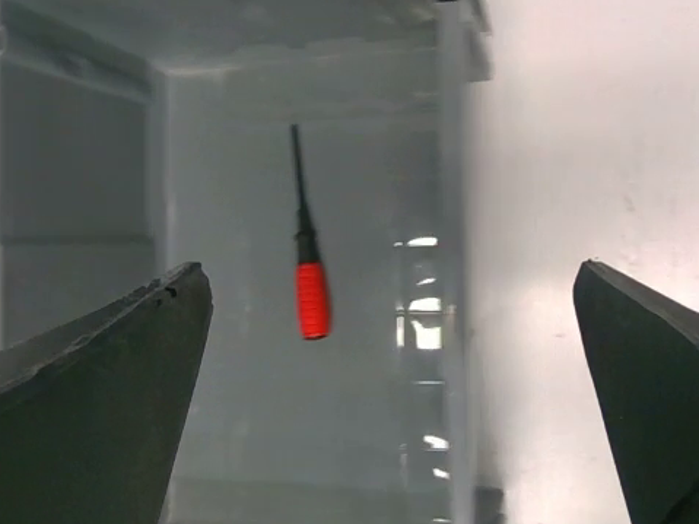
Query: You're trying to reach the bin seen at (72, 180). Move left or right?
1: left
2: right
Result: 1
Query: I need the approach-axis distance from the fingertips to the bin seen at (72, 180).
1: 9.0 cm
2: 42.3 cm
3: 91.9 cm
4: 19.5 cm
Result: 4
